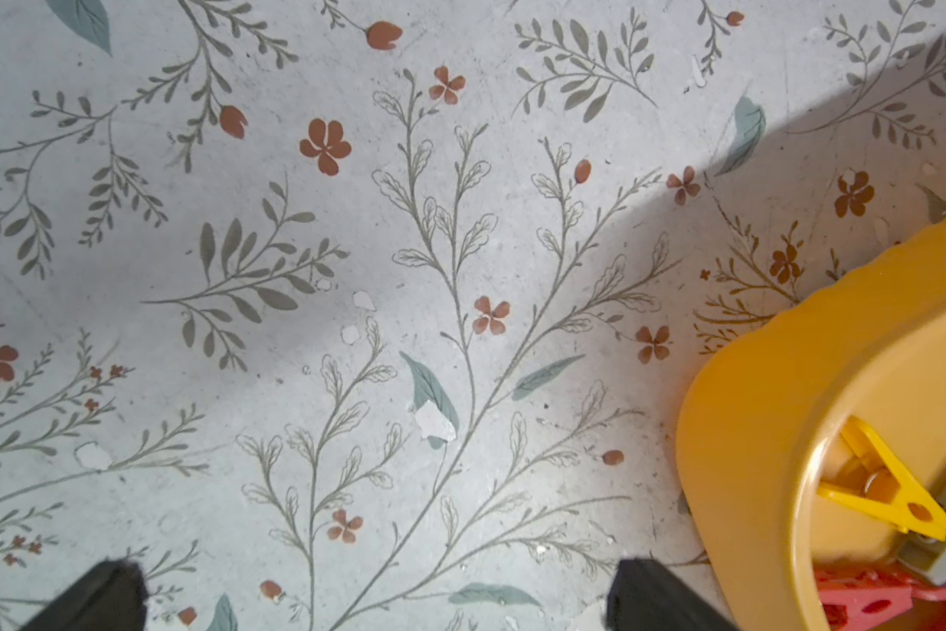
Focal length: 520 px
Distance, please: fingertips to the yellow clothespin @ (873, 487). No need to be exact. 7 in
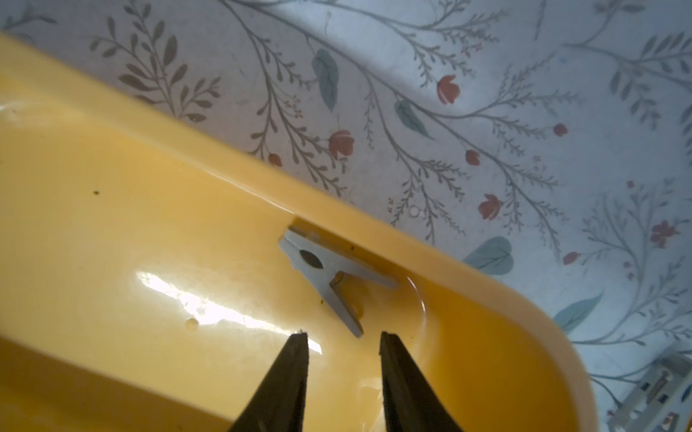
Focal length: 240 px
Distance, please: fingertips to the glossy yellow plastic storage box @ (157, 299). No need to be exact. 4 in
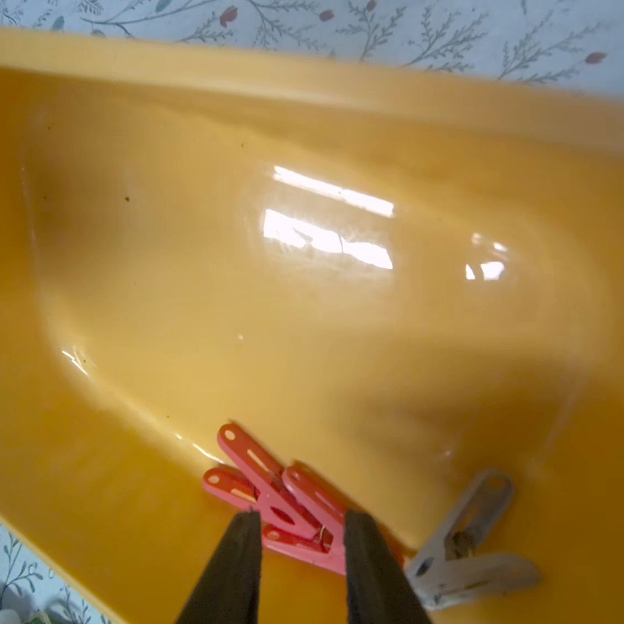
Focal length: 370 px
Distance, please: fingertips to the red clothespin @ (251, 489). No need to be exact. 3 in
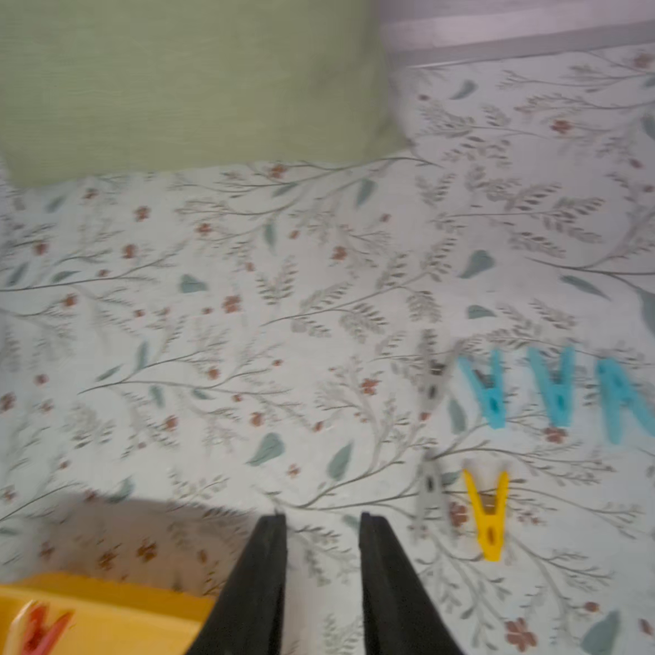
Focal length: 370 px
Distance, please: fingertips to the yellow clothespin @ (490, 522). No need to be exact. 8 in
